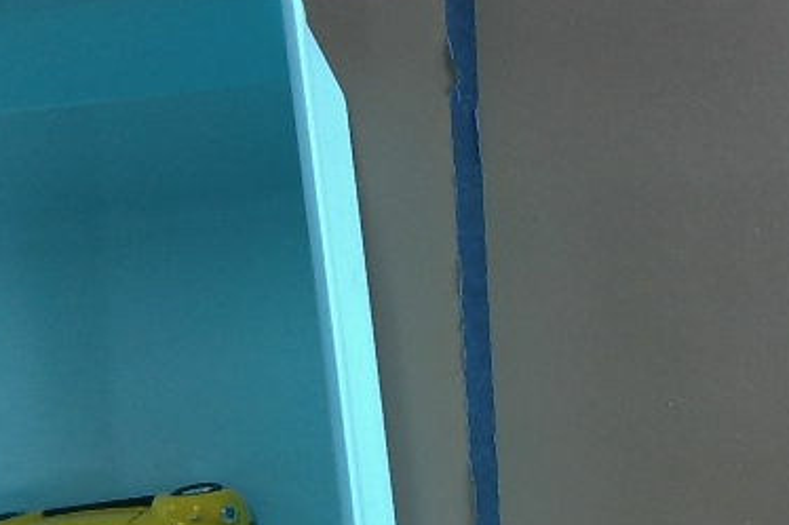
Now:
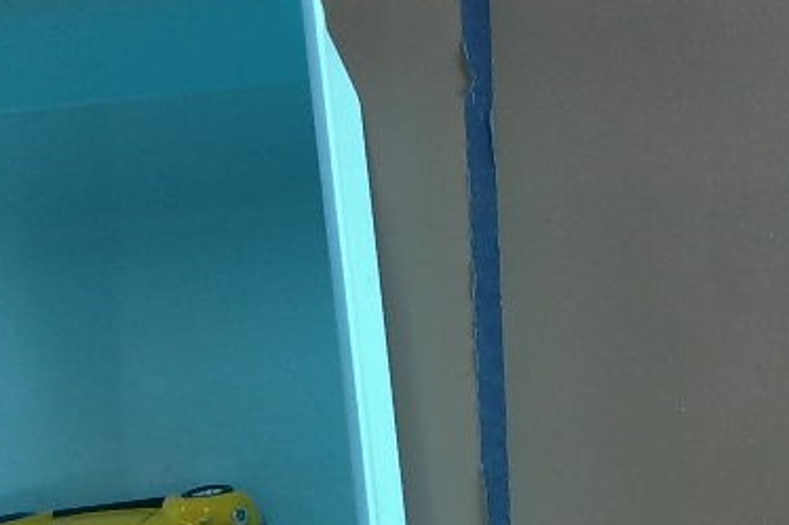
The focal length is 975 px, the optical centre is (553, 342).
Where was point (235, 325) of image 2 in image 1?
[223, 324]
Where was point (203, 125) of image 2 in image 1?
[190, 125]
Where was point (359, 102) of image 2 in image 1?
[344, 100]
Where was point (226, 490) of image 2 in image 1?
[215, 488]
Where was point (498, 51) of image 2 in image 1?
[483, 49]
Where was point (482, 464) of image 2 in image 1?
[470, 461]
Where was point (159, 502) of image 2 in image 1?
[148, 501]
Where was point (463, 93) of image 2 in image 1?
[448, 91]
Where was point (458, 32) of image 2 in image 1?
[443, 31]
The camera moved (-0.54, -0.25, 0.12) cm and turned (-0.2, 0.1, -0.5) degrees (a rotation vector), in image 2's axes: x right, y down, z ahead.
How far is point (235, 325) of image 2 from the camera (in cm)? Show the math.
In image 1: (223, 324)
Lens distortion: small
With the camera's turn undone = (223, 324) rotated by (0.2, -0.1, 0.5) degrees = (221, 318)
Disparity in x = 221 - 235 = -14 px
Pixels from centre = 221 - 553 = -332 px
Depth = (focal length · move right - pixels from centre · move ahead) / disparity = (975 · (-0.54) - (-332) · 0.12) / (-14) = (-526.5 - (-39.84)) / (-14) = -486.66 / (-14) = 34.8 cm
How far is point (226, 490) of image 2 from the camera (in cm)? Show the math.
In image 1: (215, 488)
Lens distortion: small
With the camera's turn undone = (215, 488) rotated by (0.2, -0.1, 0.5) degrees = (212, 482)
Disparity in x = 212 - 226 = -14 px
Pixels from centre = 212 - 553 = -341 px
Depth = (focal length · move right - pixels from centre · move ahead) / disparity = (975 · (-0.54) - (-341) · 0.12) / (-14) = (-526.5 - (-40.92)) / (-14) = -485.58 / (-14) = 34.7 cm
